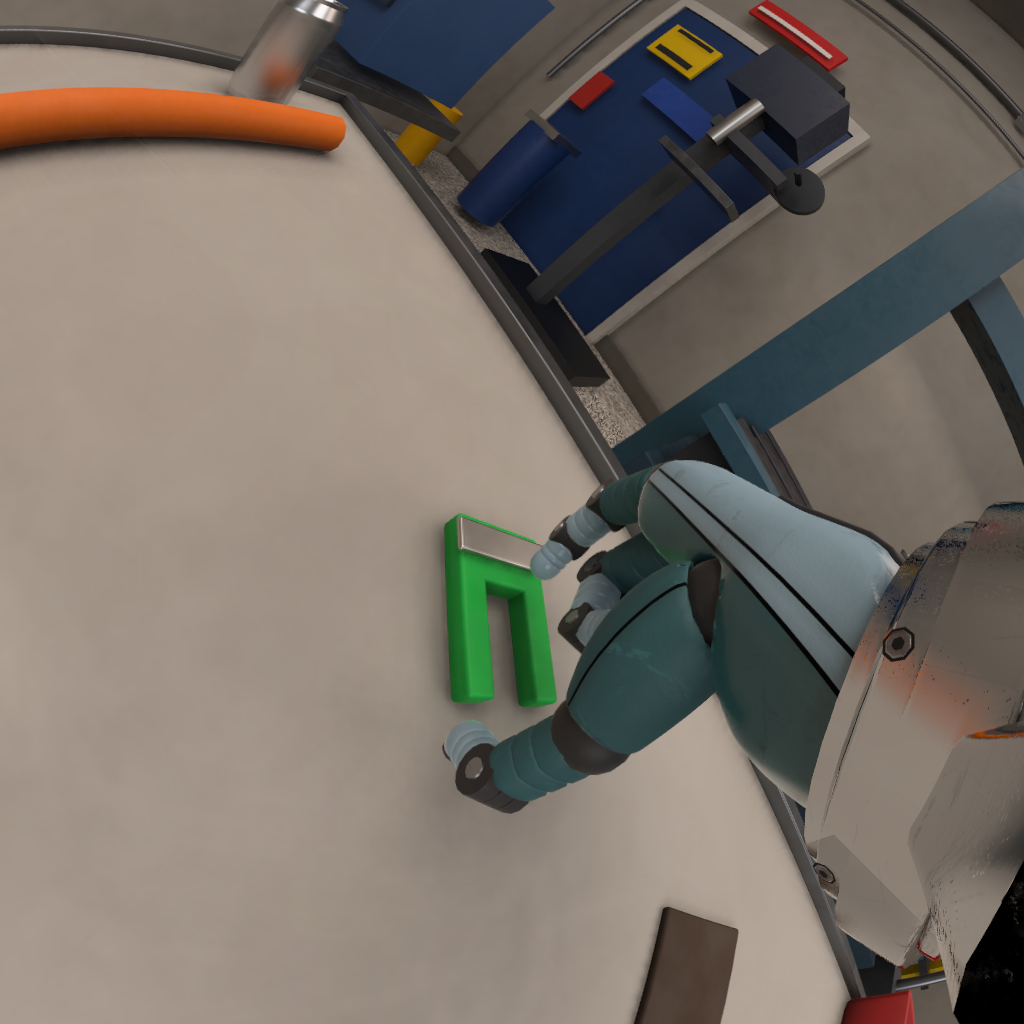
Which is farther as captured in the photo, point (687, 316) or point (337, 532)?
point (687, 316)

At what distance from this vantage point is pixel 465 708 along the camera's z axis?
160 millimetres

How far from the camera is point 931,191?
1667mm

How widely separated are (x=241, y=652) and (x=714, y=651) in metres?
0.120

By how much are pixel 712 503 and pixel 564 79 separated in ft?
14.696

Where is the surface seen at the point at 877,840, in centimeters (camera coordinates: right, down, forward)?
(3.5, 3.2, 2.8)

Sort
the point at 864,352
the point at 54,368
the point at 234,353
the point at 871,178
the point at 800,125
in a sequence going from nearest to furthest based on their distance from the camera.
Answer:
the point at 54,368 < the point at 234,353 < the point at 864,352 < the point at 800,125 < the point at 871,178

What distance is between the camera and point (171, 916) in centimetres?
6.4

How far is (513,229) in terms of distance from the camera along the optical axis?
3.338m

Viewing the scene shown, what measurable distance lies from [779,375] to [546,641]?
1.093 metres

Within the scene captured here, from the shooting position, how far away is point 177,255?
15.3 centimetres

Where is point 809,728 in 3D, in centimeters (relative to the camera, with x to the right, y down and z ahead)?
(3.8, 2.8, 4.9)

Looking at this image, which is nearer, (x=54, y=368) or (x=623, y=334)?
(x=54, y=368)

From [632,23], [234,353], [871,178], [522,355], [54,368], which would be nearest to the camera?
[54,368]

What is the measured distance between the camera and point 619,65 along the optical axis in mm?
2446

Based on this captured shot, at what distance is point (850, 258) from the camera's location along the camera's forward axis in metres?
2.157

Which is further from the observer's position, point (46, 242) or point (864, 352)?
point (864, 352)

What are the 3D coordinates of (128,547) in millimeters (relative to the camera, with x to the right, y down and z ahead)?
(-108, 10, 104)

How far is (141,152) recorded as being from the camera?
0.154m

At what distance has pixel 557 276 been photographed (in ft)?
8.242

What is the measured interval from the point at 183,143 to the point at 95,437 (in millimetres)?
228

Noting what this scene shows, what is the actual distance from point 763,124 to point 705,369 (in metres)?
1.647

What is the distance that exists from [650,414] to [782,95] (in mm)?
2242
